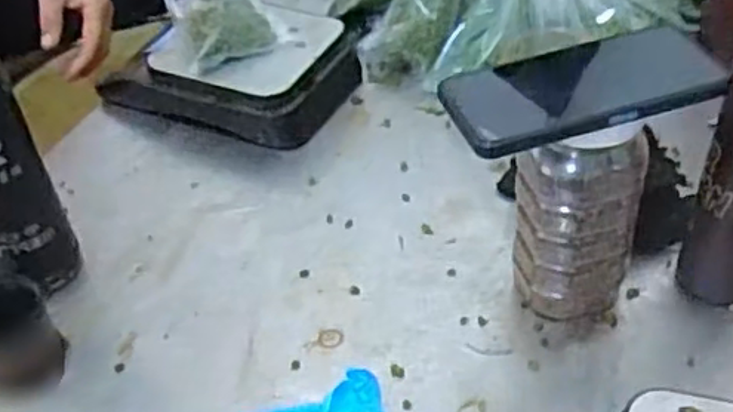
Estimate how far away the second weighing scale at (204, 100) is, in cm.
79.7
